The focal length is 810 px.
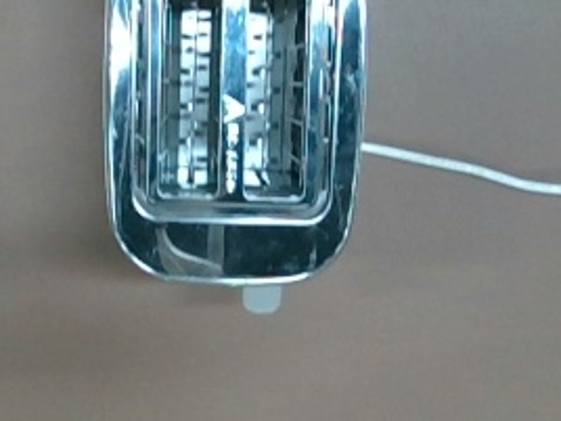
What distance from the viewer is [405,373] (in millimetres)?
714

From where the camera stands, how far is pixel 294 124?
500 mm

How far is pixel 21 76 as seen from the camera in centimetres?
64.4

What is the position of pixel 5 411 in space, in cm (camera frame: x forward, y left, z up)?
(68.4, 24.0, -17.6)

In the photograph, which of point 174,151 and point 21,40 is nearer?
point 174,151

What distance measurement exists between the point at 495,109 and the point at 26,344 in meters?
0.44

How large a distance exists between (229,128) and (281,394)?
0.30 meters

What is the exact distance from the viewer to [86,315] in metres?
0.68

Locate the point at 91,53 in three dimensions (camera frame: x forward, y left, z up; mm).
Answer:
(647, 155, 129)

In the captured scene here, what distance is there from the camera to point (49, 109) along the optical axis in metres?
0.65

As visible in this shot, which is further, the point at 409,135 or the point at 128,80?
the point at 409,135

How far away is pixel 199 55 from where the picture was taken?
526 mm

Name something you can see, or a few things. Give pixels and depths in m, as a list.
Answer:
- toaster (231, 103): 0.482 m

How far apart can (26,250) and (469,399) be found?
0.40 m

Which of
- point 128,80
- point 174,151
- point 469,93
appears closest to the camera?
point 128,80

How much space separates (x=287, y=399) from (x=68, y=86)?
324mm

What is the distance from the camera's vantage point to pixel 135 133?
48.3cm

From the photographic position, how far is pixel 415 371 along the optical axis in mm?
715
